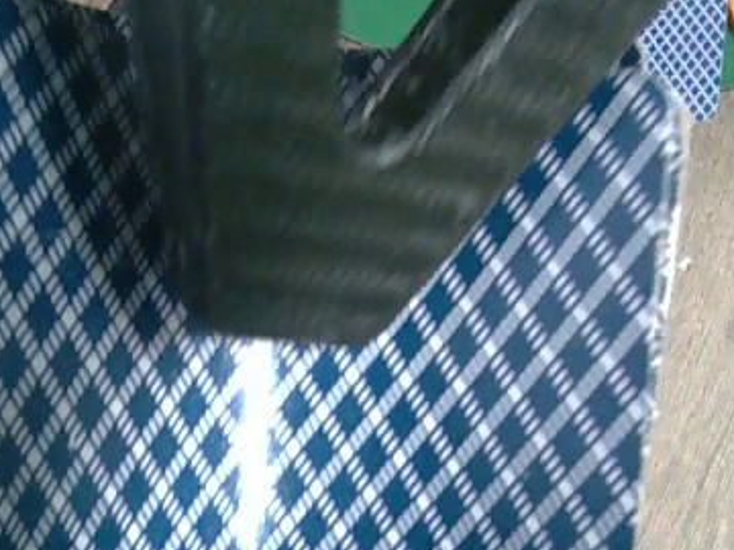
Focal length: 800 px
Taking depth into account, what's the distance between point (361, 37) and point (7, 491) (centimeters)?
26.7 centimetres

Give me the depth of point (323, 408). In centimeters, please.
5.6 centimetres

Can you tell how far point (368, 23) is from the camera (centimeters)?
29.5 centimetres

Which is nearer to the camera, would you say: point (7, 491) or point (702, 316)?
Point (7, 491)

